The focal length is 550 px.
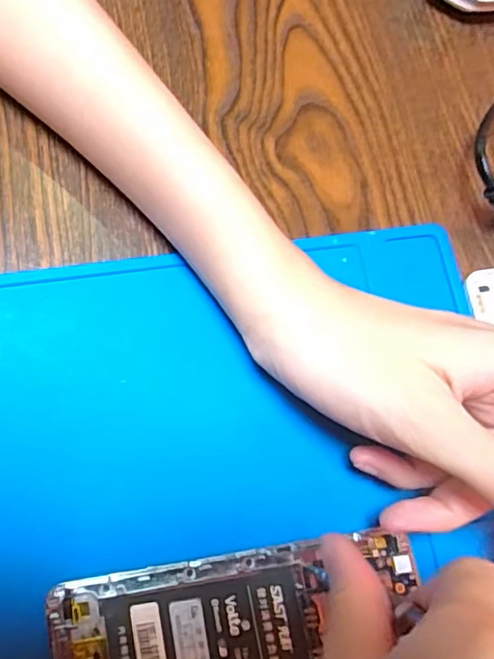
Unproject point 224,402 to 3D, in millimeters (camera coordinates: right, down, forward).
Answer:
(-13, 32, 239)

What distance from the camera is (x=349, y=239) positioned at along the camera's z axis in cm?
26.7

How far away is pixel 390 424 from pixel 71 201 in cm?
16.6

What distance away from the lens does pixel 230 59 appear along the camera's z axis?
28.5 cm

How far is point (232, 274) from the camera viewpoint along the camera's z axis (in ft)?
0.679

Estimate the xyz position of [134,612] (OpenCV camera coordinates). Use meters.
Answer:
(-0.045, 0.107, 0.201)

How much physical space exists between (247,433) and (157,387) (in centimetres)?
4.3

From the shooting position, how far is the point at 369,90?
0.973 ft

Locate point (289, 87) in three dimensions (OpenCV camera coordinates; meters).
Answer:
(0.016, -0.119, 0.287)

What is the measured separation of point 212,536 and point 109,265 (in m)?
0.122

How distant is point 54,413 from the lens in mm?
224

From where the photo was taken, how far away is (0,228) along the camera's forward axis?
0.236 meters

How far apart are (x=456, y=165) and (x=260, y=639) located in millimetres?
231

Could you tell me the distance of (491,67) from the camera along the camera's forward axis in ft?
1.032

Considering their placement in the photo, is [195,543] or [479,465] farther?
[195,543]

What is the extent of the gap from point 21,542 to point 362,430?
0.135 m

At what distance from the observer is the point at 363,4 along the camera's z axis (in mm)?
311

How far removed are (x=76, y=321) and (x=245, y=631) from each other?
140 mm

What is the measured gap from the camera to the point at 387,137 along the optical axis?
289mm
